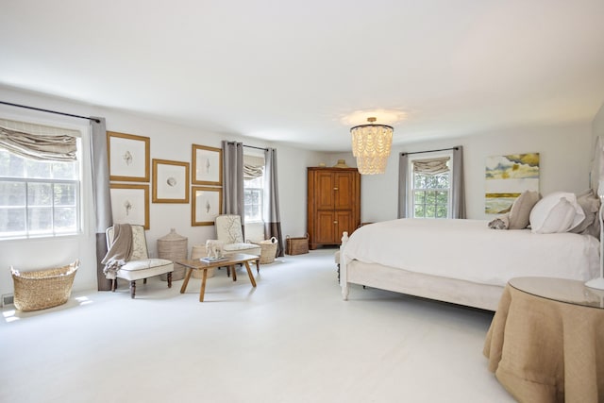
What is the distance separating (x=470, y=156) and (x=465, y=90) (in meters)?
2.83

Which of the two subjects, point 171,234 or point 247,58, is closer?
point 247,58

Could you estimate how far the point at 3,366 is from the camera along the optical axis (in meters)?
2.18

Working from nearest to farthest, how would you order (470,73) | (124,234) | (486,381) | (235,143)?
1. (486,381)
2. (470,73)
3. (124,234)
4. (235,143)

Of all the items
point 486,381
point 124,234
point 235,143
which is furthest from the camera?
point 235,143

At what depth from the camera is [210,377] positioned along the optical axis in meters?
2.05

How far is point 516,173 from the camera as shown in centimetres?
537

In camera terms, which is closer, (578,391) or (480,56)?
(578,391)

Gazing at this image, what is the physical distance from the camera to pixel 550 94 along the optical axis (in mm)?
3547

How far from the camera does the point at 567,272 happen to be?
2.43m

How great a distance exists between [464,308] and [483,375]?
147 cm

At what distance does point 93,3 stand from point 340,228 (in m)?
6.12

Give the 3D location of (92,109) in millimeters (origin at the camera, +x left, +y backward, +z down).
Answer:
(2663, -4109, -1166)

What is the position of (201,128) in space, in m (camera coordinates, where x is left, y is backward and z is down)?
(1.66, -5.32, -1.20)

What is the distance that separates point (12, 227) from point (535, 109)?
21.0 feet

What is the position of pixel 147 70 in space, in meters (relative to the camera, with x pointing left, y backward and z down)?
(1.39, -2.91, -1.19)

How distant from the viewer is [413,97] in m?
3.63

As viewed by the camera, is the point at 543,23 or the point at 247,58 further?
the point at 247,58

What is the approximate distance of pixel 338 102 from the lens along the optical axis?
3820mm

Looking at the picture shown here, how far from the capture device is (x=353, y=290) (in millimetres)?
4141

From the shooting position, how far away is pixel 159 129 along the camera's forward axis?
482 centimetres

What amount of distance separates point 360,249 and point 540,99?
2698mm

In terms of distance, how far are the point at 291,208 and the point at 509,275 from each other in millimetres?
4902
